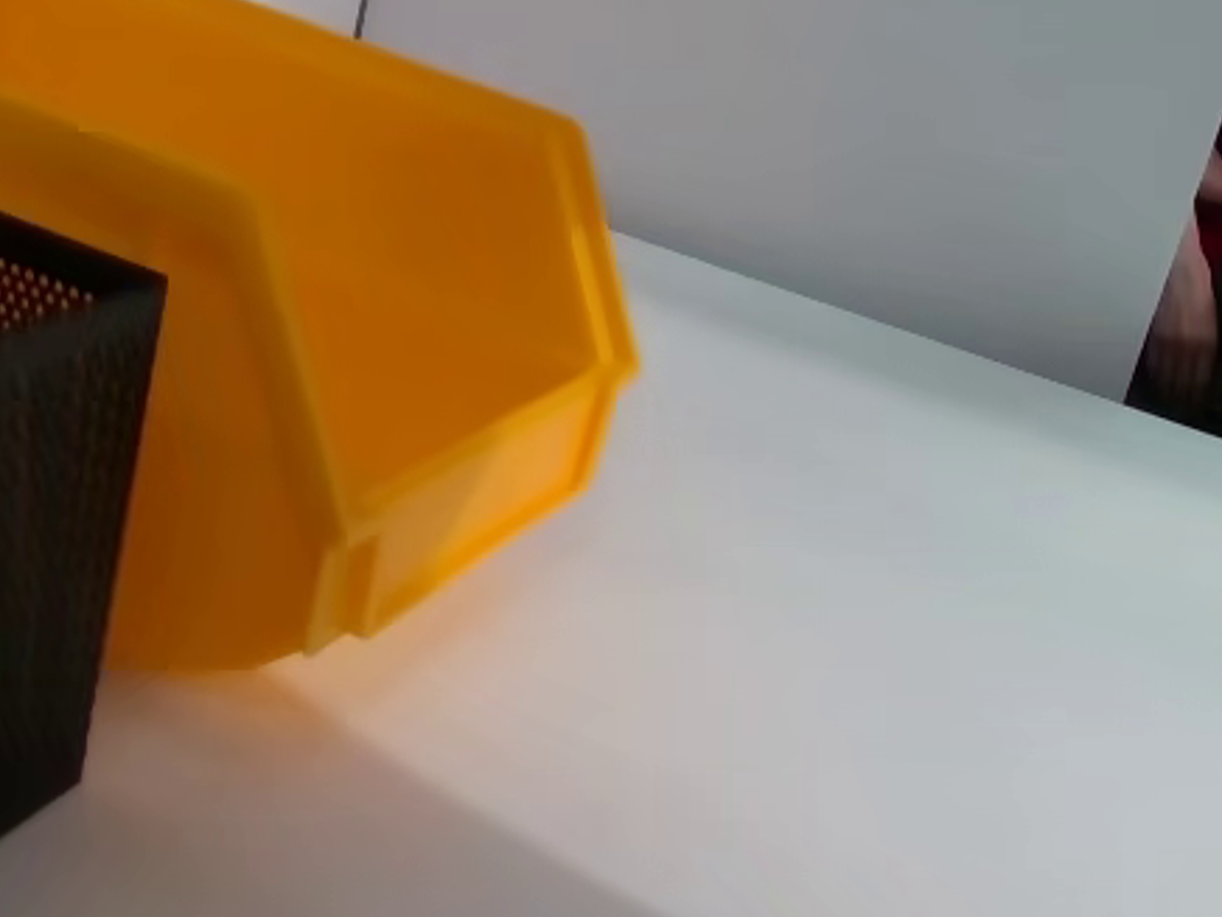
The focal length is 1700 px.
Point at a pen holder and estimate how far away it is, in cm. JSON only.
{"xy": [46, 522], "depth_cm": 29.8}
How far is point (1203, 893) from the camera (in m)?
0.416
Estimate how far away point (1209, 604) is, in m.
0.580
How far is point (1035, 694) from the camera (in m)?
0.487
